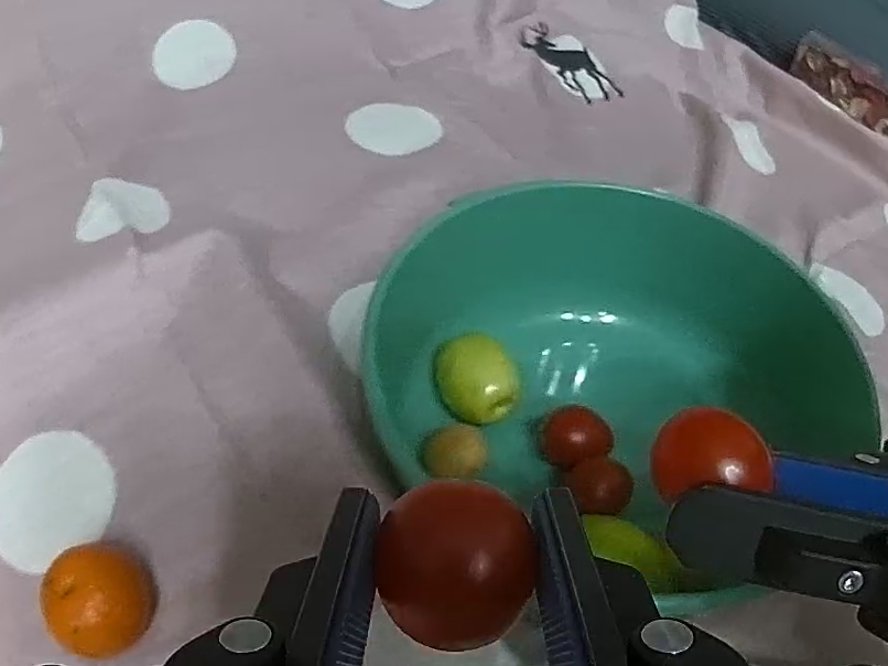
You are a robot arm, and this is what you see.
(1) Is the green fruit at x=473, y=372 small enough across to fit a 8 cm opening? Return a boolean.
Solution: True
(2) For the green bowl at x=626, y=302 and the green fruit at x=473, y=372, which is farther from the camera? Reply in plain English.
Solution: The farther one is the green bowl.
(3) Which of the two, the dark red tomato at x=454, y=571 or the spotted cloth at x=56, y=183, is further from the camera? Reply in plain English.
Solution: The spotted cloth, it's more distant.
